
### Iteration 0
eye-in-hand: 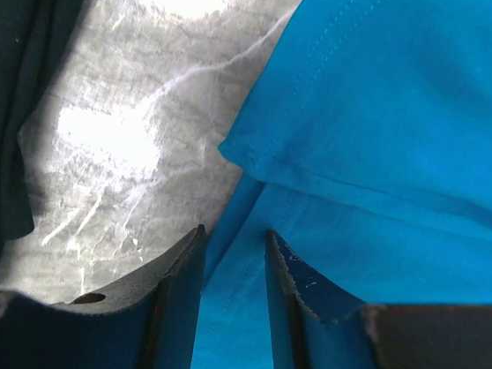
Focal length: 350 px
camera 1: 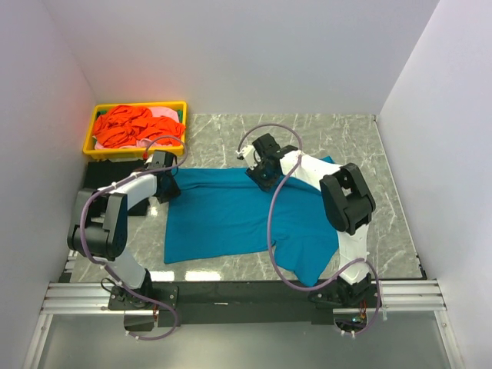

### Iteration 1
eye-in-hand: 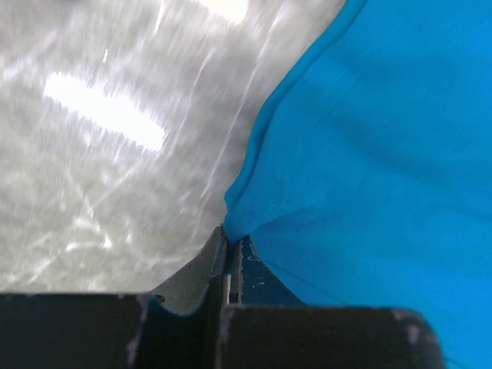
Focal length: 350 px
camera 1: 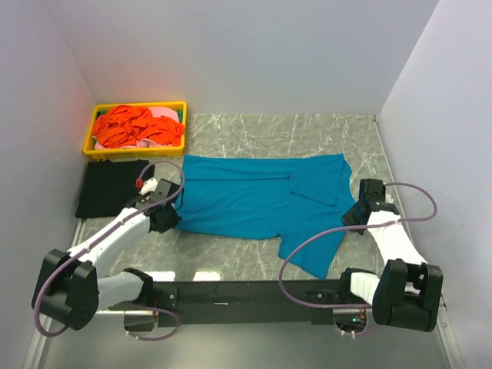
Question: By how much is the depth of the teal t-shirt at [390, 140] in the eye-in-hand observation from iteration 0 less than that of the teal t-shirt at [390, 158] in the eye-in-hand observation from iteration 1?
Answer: 4.4 centimetres.

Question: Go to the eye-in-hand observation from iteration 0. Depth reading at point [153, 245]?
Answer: 15.3 centimetres.

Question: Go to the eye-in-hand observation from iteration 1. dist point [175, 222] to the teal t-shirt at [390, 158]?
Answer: 11.8 centimetres.

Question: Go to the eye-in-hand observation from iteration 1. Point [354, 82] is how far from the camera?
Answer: 16.6 centimetres.

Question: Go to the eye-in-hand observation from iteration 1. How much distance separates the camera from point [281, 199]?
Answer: 17.8 centimetres.

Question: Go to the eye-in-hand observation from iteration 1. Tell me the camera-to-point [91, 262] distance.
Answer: 18.8 centimetres.

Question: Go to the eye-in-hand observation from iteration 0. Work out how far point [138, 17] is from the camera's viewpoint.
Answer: 12.0 centimetres.

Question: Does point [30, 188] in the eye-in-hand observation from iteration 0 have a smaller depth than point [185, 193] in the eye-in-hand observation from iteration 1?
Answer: Yes.

